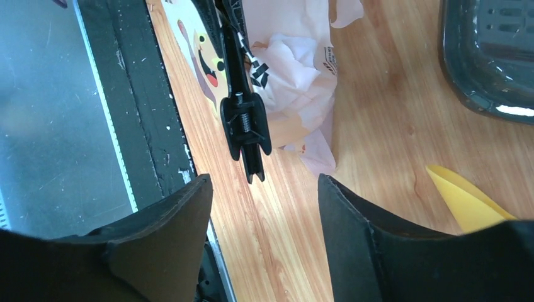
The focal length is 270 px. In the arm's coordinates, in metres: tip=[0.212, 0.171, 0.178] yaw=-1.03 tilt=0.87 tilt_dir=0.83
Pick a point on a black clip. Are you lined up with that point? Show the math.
Black clip: pixel (244, 116)
Going straight down, the gripper lands at: (307, 158)
Offset right in the picture ≈ -0.005 m
Offset up in the picture ≈ 0.037 m
Picture right, in the arm's axes = (cos(yaw), sin(yaw)) = (cos(-1.03), sin(-1.03)) = (0.515, -0.857)
Picture up, in the arm's axes = (-sin(yaw), cos(yaw)) = (0.857, 0.515)
Move = offset right × picture right + offset up × picture up = -0.005 × (0.515, -0.857) + 0.037 × (0.857, 0.515) = (0.029, 0.023) m
Goal = tip + move = (0.212, 0.171) + (0.029, 0.023) = (0.241, 0.194) m
Length of the move = √(0.029² + 0.023²) = 0.037 m
Lined up (within 0.02 m)? 0.037 ≥ 0.02, so no
